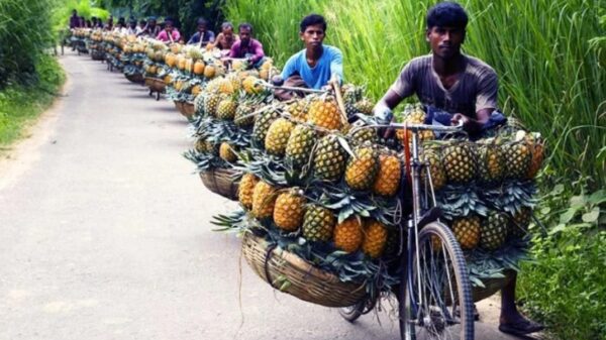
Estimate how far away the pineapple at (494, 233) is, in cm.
436.3
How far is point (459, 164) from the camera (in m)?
4.344
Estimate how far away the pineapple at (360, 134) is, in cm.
444.5
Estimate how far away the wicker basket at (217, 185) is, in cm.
711.3
